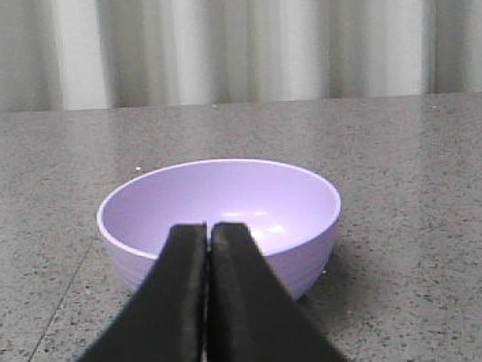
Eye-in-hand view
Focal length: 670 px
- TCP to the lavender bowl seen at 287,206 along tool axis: 10.3 inches
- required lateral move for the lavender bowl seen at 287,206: Right
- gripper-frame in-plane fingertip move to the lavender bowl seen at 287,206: 2.0 inches to the right and 5.4 inches down
